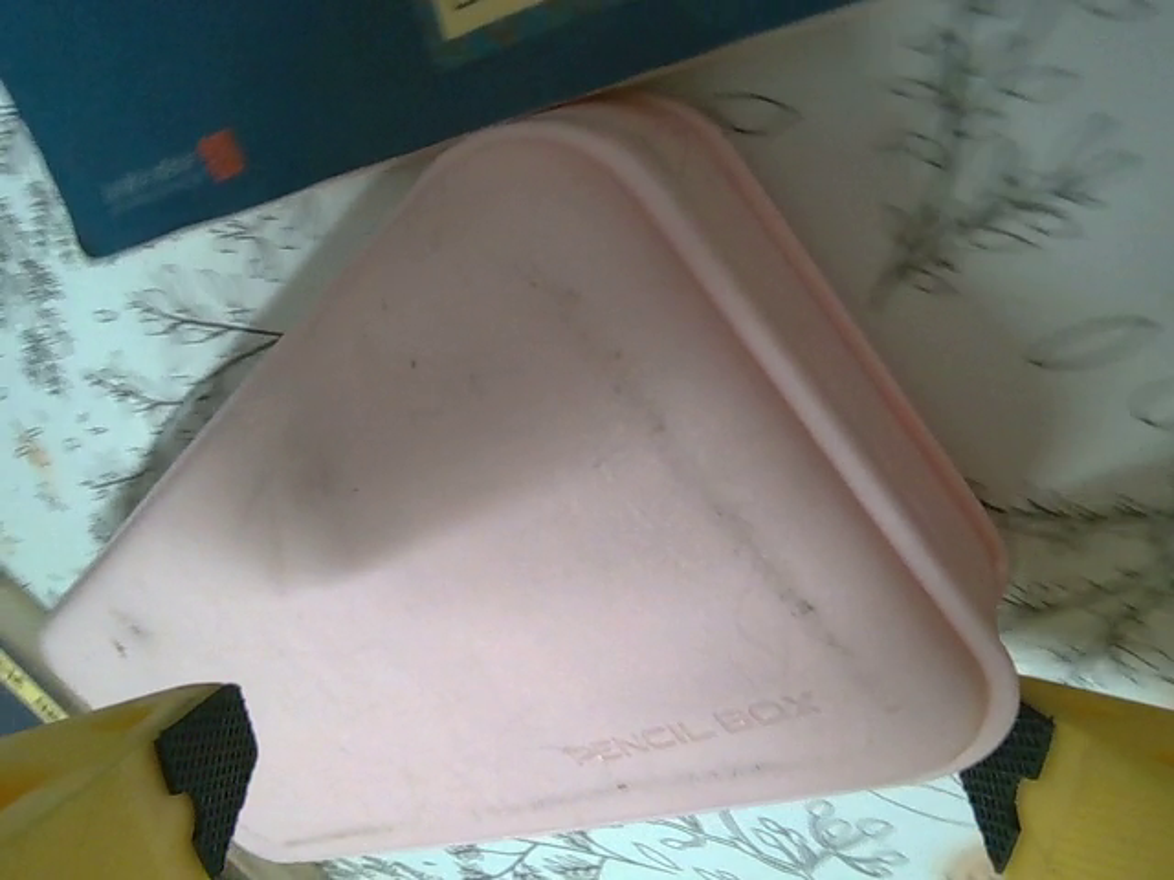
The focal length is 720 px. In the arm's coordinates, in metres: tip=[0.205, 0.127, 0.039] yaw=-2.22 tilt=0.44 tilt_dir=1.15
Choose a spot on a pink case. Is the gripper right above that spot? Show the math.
Pink case: pixel (576, 530)
Where the gripper would land: (616, 683)
Error right in the picture ~ -0.005 m
Error up in the picture ~ 0.024 m
Picture right, in the arm's axes = (cos(yaw), sin(yaw)) = (cos(-2.22), sin(-2.22)) = (-0.605, -0.797)
Picture up, in the arm's axes = (-sin(yaw), cos(yaw)) = (0.797, -0.605)
Move = error right * picture right + error up * picture up = -0.005 * (-0.605, -0.797) + 0.024 * (0.797, -0.605) = (0.022, -0.011) m
Target = tip + move = (0.205, 0.127) + (0.022, -0.011) = (0.227, 0.116) m
Length of the move = sqrt(0.022**2 + (-0.011)**2) = 0.025 m
Lined up (within 0.02 m)? 0.025 >= 0.02, so no
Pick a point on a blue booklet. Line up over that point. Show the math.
Blue booklet: pixel (177, 114)
Where the gripper would land: (616, 683)
Error right in the picture ~ -0.082 m
Error up in the picture ~ 0.066 m
Picture right, in the arm's axes = (cos(yaw), sin(yaw)) = (cos(-2.22), sin(-2.22)) = (-0.605, -0.797)
Picture up, in the arm's axes = (-sin(yaw), cos(yaw)) = (0.797, -0.605)
Move = error right * picture right + error up * picture up = -0.082 * (-0.605, -0.797) + 0.066 * (0.797, -0.605) = (0.102, 0.025) m
Target = tip + move = (0.205, 0.127) + (0.102, 0.025) = (0.307, 0.152) m
Length of the move = sqrt(0.102**2 + 0.025**2) = 0.105 m
Lined up already (within 0.02 m)? 0.105 >= 0.02, so no
